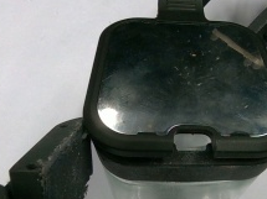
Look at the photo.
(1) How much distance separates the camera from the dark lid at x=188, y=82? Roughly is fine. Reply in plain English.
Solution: It's roughly 9 centimetres from the lens.
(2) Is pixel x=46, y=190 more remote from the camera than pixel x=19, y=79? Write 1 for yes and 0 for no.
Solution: 0
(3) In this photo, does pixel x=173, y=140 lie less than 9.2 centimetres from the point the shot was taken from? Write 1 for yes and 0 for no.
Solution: 1
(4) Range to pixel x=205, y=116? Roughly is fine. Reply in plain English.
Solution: The depth is 8 centimetres.
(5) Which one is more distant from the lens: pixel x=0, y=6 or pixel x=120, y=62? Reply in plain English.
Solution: Pixel x=0, y=6, by depth.
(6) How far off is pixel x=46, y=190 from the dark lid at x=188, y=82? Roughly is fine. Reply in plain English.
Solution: Close to 5 centimetres.
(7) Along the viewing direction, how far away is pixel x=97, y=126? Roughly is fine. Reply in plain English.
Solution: Estimated at 8 centimetres.
